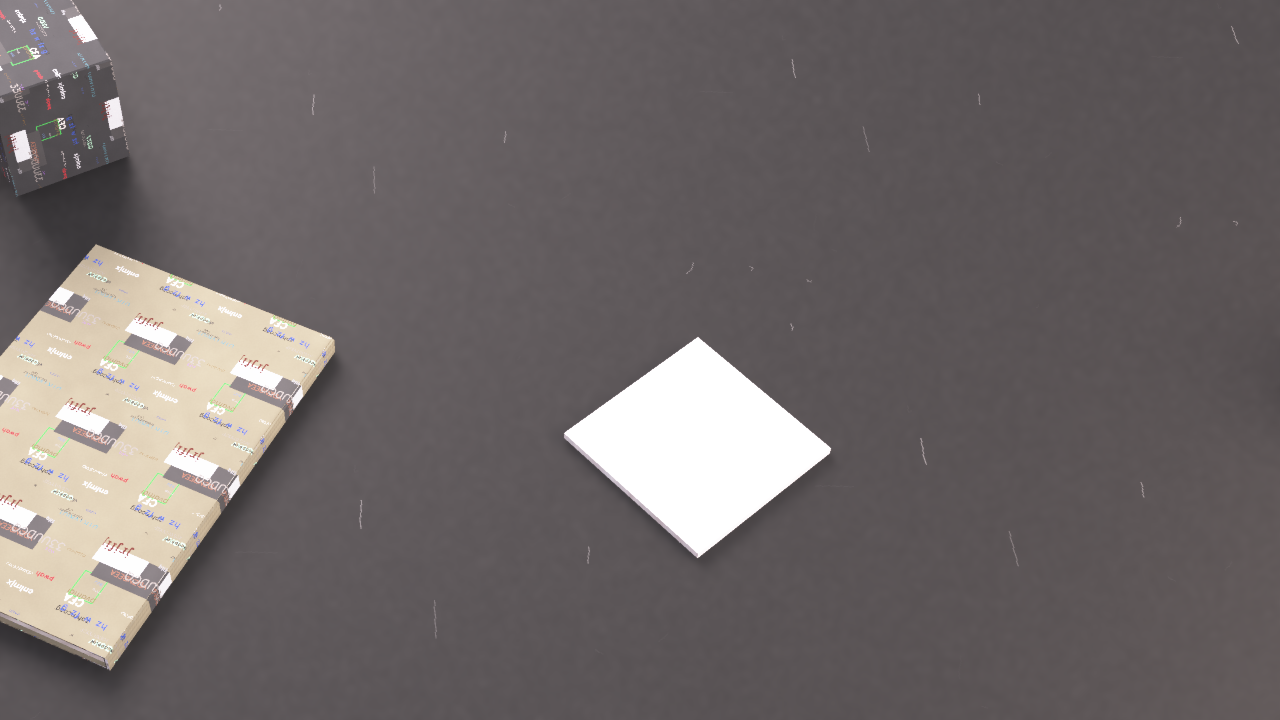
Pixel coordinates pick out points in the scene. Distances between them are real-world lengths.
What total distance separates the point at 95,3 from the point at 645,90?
0.33 meters

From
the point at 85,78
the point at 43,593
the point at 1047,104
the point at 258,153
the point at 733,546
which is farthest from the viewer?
the point at 1047,104

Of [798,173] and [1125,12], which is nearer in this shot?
[798,173]

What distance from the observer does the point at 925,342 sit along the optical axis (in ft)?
3.37

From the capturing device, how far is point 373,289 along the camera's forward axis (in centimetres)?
102.3

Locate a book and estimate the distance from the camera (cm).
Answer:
(130, 441), 93.8 cm

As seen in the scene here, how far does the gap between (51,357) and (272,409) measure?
0.12m

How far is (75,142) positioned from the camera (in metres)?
1.04

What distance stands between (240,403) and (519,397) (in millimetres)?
140

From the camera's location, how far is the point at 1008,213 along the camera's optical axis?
1.09 m

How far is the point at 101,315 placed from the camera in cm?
98.5

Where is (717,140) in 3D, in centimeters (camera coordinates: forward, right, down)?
(111.2, 4.5, -12.7)

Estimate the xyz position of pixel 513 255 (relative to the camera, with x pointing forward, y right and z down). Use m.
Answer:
(1.045, -0.069, -0.057)

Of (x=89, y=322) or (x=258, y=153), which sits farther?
(x=258, y=153)

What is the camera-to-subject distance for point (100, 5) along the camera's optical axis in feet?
3.76

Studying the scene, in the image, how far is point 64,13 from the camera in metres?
1.03

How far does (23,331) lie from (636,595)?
342 mm

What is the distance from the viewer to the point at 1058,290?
1.06 meters
